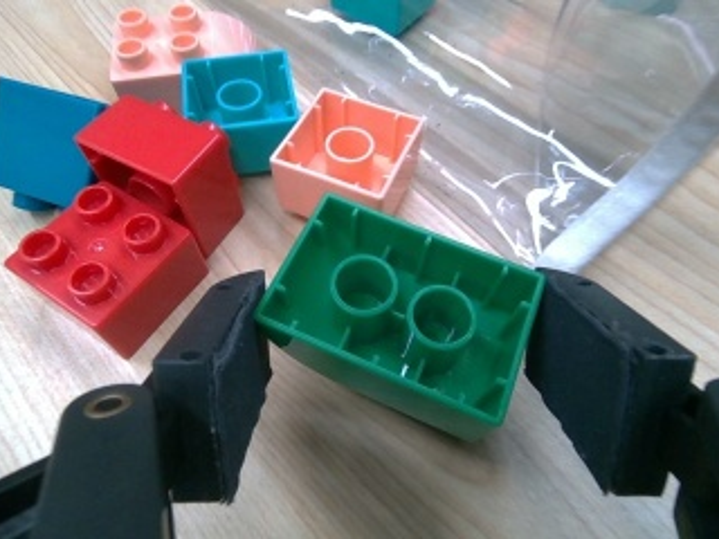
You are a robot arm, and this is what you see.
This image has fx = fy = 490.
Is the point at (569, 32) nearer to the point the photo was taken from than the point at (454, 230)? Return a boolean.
false
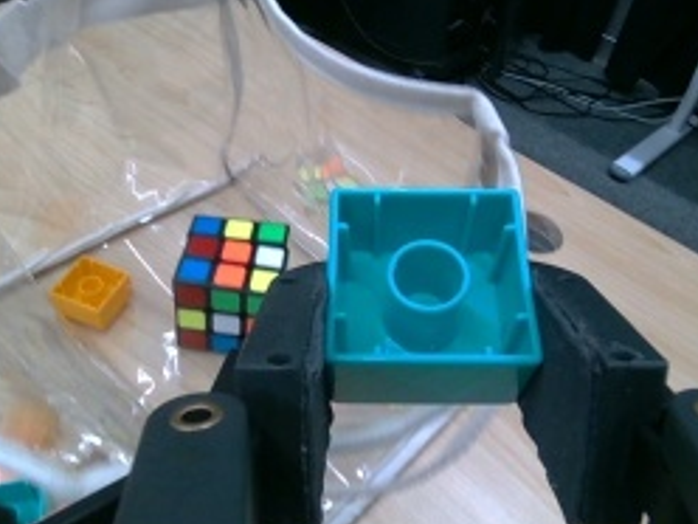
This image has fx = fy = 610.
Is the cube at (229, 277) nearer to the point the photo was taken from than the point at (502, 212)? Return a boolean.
false
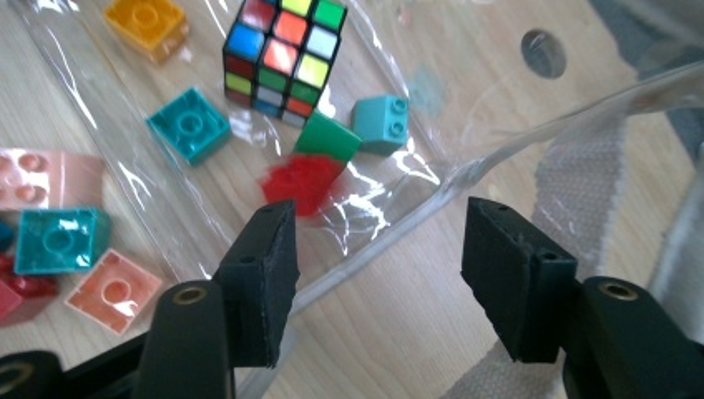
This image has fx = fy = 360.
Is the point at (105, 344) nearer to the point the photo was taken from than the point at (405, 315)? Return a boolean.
true
